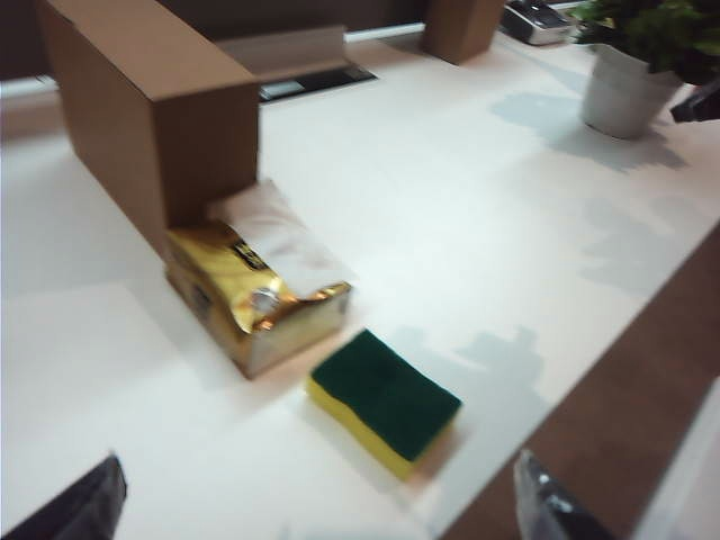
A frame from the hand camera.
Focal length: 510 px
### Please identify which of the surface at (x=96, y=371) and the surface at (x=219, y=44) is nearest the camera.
the surface at (x=96, y=371)

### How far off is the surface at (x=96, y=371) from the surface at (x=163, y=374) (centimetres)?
~4.8 centimeters

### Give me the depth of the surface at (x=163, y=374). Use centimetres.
~39.5 centimeters

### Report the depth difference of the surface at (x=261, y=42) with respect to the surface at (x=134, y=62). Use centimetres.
~40.2 centimeters

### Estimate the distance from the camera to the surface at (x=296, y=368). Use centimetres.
~42.2 centimeters

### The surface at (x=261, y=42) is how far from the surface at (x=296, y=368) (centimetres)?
~58.0 centimeters

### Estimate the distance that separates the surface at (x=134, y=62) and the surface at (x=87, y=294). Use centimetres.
~19.4 centimeters

